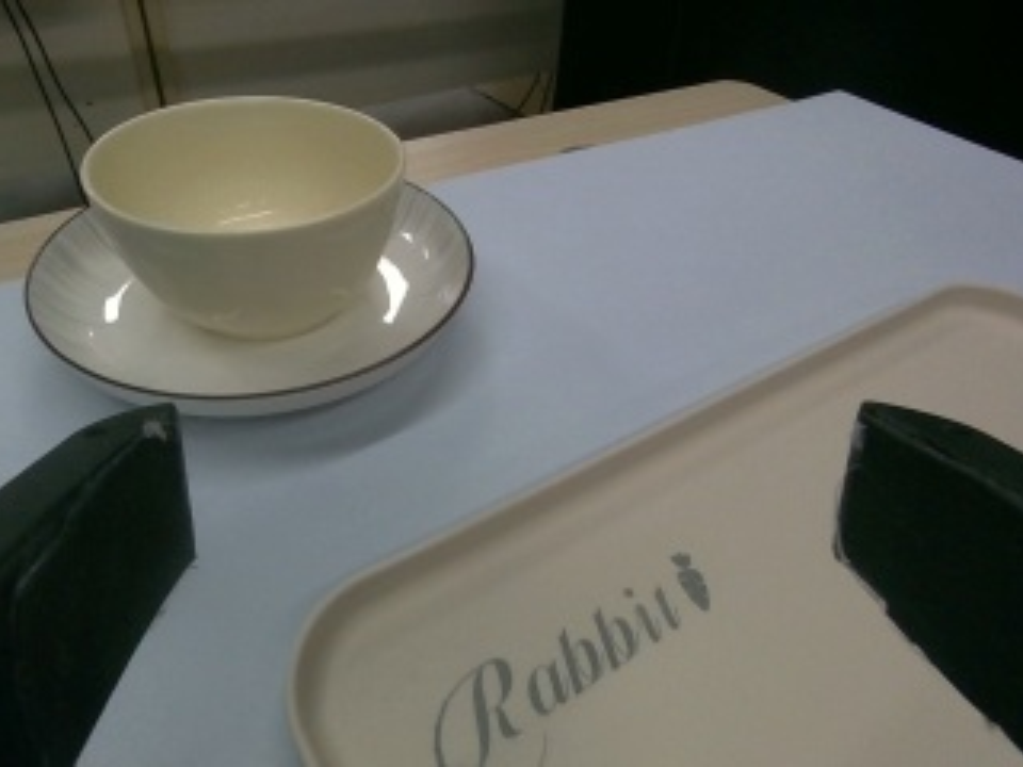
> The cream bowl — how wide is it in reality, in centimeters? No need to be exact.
10
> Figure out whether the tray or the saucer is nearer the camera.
tray
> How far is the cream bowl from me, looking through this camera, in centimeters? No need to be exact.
32
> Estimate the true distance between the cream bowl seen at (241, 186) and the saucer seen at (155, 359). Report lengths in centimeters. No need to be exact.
10
